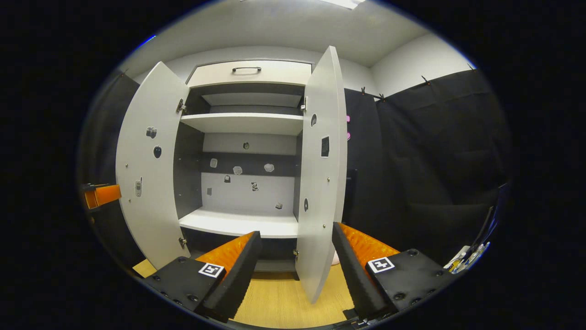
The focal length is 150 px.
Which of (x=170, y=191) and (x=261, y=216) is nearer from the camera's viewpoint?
(x=170, y=191)

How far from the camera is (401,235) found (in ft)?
2.370

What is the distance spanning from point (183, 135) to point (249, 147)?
337mm

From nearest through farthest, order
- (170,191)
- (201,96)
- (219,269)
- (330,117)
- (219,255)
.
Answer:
(219,269), (219,255), (330,117), (170,191), (201,96)

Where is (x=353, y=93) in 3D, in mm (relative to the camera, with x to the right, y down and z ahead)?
(472, -674, 947)

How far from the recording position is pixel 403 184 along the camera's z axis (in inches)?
31.56

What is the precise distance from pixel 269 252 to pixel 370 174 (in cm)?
83.6

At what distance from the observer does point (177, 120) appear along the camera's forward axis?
385mm

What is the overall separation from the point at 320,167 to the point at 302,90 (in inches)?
15.80

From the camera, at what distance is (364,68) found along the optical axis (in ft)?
4.689

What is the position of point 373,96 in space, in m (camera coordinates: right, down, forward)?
(0.670, -0.693, 0.961)

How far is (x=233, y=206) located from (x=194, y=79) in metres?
0.713

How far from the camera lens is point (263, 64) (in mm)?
439

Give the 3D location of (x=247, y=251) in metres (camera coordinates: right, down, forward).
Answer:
(-0.039, 0.079, 0.101)

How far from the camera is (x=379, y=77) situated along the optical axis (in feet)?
4.311

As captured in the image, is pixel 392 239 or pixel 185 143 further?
pixel 392 239

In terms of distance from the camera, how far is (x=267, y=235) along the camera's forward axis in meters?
0.449

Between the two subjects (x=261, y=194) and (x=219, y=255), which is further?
(x=261, y=194)

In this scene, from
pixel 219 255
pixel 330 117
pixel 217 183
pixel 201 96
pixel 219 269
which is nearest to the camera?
pixel 219 269

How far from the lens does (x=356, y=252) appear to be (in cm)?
8.8

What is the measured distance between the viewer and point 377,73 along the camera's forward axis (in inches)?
52.71

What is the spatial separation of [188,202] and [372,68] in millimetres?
2542

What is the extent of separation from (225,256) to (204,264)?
2.5cm
